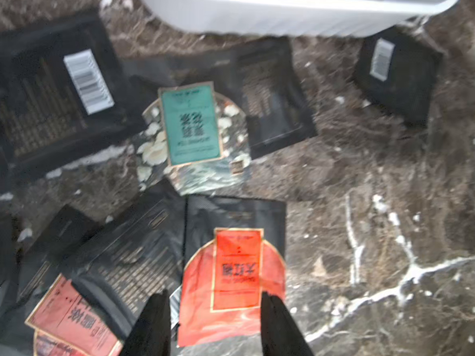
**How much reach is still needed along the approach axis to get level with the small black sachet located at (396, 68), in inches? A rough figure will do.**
8 inches

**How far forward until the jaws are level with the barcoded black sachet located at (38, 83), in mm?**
97 millimeters

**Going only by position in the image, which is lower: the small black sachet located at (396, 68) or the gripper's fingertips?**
The gripper's fingertips

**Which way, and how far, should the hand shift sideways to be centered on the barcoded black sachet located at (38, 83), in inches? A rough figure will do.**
4 inches to the left

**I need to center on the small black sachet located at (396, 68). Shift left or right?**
Right

